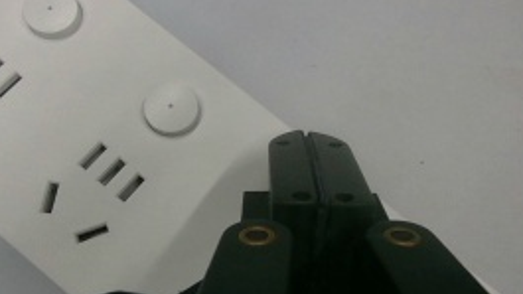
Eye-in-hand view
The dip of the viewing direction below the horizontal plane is 71°.
